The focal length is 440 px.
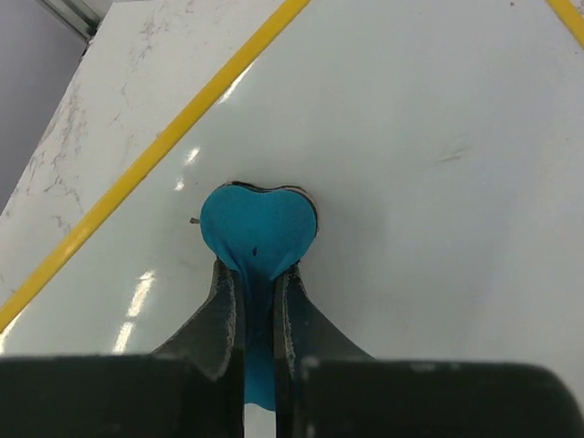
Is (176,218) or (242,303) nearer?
(242,303)

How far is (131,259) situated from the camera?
14.5 centimetres

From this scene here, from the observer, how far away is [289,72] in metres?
0.142

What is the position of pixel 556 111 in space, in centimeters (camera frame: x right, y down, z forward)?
(10.0, -4.1, 16.8)

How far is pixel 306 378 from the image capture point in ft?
0.128

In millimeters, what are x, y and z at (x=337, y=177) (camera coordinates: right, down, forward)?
(16, -15, 154)

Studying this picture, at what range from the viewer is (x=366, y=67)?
0.484 ft

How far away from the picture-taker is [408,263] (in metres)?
0.170

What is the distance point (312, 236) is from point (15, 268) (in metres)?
0.398

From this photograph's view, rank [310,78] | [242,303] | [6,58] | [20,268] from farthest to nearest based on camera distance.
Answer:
[6,58] → [20,268] → [310,78] → [242,303]

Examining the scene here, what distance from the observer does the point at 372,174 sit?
15.7 cm

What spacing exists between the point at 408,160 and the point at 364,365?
0.438 ft

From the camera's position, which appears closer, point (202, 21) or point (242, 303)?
point (242, 303)

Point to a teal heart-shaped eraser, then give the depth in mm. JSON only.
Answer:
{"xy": [259, 225], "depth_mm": 129}

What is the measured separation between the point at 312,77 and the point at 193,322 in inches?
3.53

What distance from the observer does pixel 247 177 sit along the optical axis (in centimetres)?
14.6

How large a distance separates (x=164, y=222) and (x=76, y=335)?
51mm

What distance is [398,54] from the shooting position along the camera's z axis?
0.149 meters
